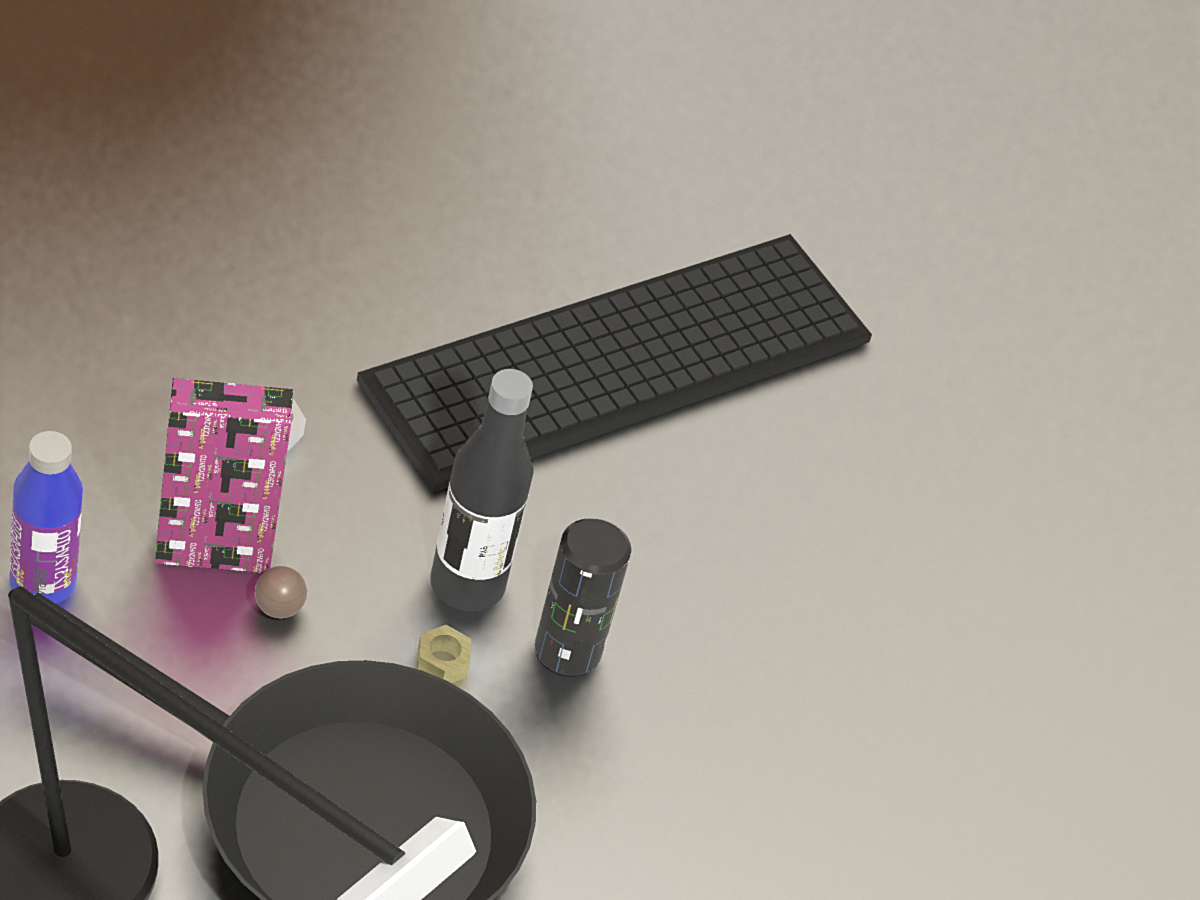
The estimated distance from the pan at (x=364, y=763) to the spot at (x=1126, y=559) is 0.68m.
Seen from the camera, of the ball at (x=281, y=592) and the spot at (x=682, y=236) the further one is the spot at (x=682, y=236).
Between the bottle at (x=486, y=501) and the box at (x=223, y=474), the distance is 0.20m.
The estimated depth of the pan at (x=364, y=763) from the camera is 2.24m.
